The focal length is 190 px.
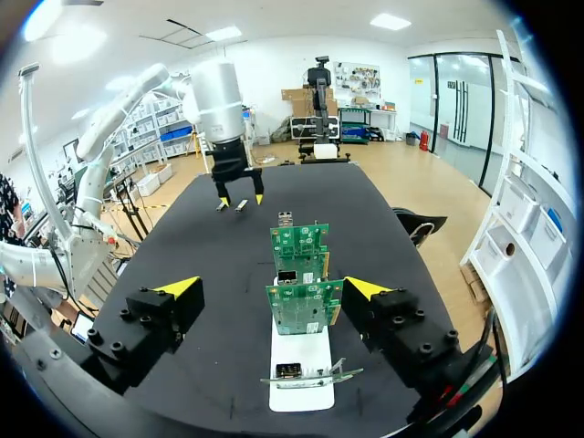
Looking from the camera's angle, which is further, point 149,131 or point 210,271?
point 149,131

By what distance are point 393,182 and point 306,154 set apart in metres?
1.195

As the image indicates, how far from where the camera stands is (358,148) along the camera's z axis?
3170 millimetres

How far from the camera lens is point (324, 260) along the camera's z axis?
0.238 meters

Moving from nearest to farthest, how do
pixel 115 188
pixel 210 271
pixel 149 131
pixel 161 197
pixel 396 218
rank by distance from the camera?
1. pixel 210 271
2. pixel 396 218
3. pixel 115 188
4. pixel 161 197
5. pixel 149 131

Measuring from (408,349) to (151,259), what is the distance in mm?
492

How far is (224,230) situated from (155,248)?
0.193 m

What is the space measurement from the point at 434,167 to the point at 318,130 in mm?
2174

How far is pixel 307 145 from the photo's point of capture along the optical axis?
8.263ft

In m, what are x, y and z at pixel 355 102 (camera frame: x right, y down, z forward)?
(1.545, -2.269, 3.271)

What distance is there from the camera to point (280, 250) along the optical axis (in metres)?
0.225

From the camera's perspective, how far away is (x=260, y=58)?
279.8cm

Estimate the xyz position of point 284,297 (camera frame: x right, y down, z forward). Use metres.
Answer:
(0.004, 0.073, 0.155)

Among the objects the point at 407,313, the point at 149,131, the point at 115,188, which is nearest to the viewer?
the point at 407,313

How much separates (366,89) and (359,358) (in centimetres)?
440.1

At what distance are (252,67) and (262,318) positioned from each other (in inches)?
157.23

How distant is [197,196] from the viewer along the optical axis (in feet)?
2.024

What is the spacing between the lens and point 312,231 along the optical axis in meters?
0.210

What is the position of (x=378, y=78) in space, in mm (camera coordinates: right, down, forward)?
(2088, -2859, 2964)

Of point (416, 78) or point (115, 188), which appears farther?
point (416, 78)

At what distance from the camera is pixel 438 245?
1167 millimetres

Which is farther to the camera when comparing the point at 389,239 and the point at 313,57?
the point at 313,57

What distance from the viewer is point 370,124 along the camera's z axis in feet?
11.481
